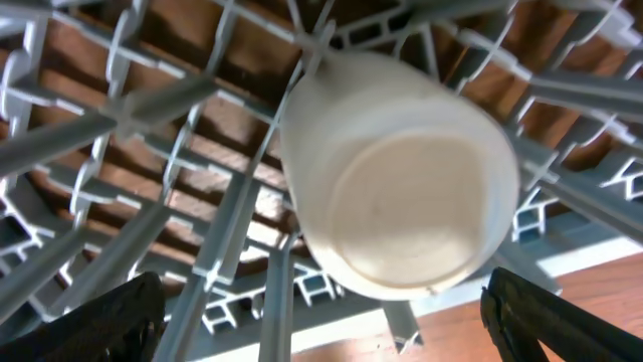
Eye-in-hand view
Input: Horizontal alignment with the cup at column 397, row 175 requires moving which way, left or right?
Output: right
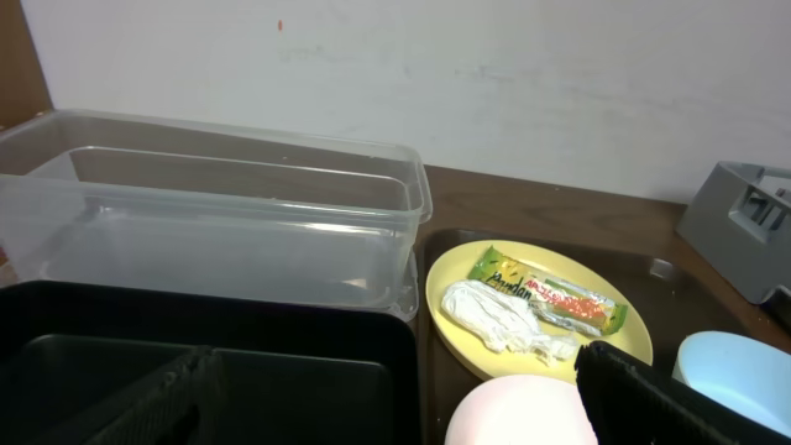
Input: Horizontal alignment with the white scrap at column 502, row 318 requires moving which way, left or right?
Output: right
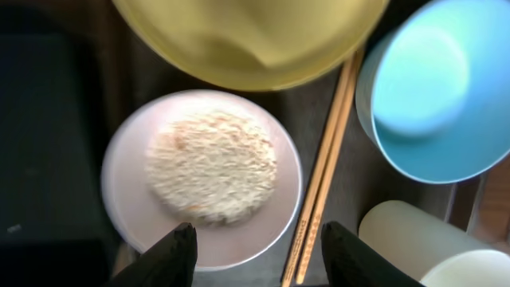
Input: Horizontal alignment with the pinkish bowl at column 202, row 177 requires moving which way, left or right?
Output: left
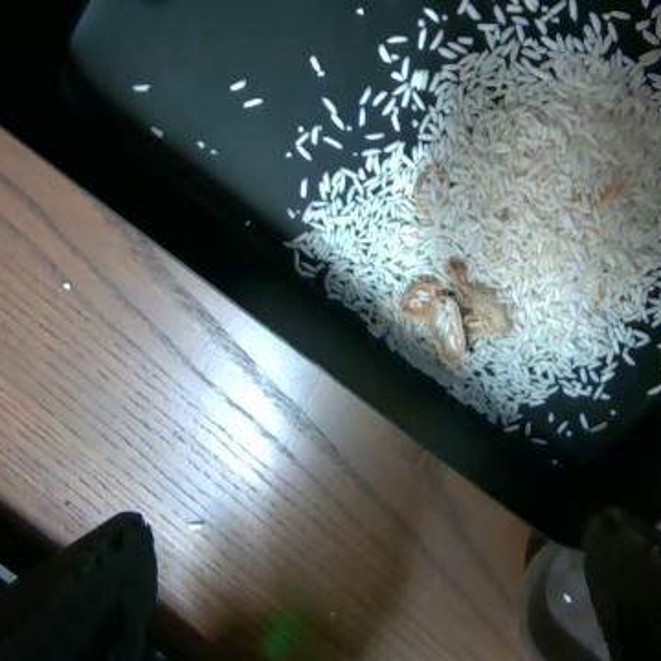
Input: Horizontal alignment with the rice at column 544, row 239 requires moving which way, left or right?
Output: right
